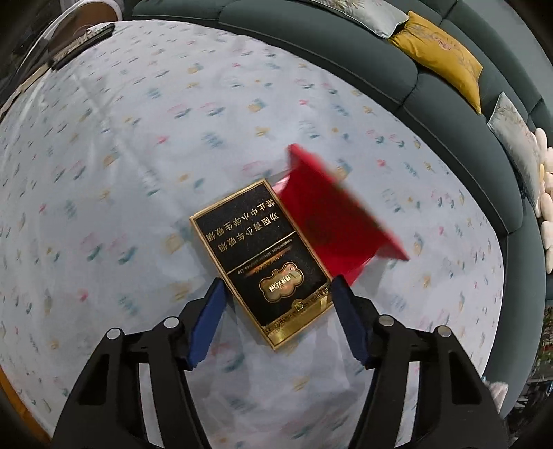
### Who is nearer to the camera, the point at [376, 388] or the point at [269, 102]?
The point at [376, 388].

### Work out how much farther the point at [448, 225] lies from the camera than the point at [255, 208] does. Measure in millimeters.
About 49 mm.

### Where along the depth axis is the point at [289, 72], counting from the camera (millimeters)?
Estimated at 201 mm.

